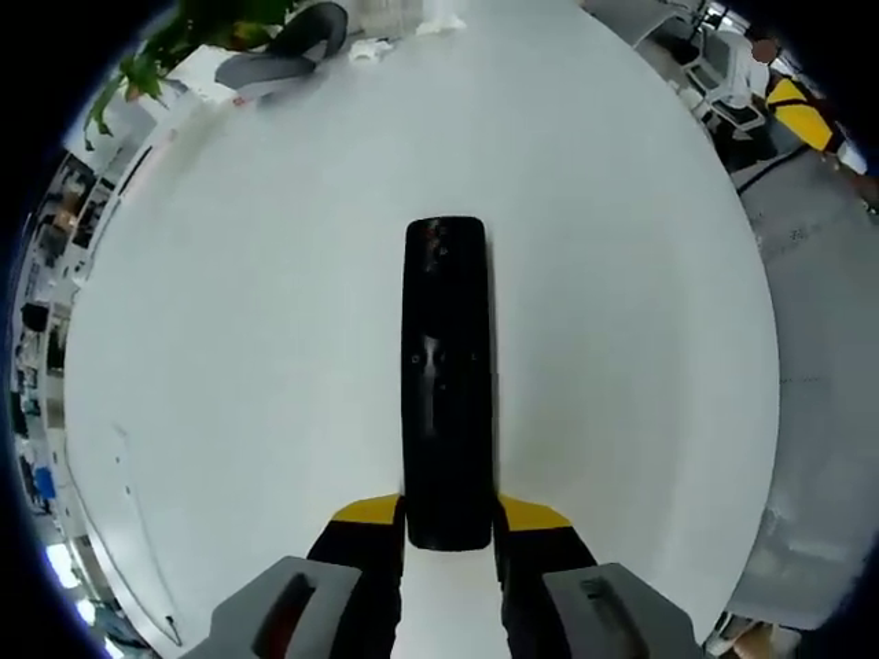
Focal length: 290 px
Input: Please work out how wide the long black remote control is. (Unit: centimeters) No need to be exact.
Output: 4
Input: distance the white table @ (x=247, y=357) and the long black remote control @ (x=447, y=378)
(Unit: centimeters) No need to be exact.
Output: 11
